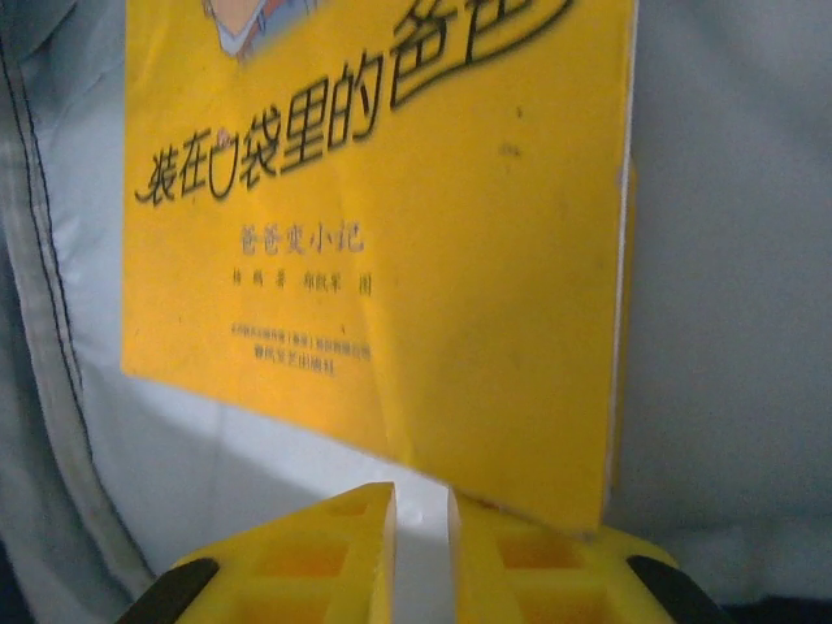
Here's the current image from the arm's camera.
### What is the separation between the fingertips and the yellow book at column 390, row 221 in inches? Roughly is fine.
2

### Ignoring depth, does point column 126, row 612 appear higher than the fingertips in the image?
no

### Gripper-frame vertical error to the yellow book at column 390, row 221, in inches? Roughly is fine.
2 up

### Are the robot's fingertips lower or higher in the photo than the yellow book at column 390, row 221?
lower

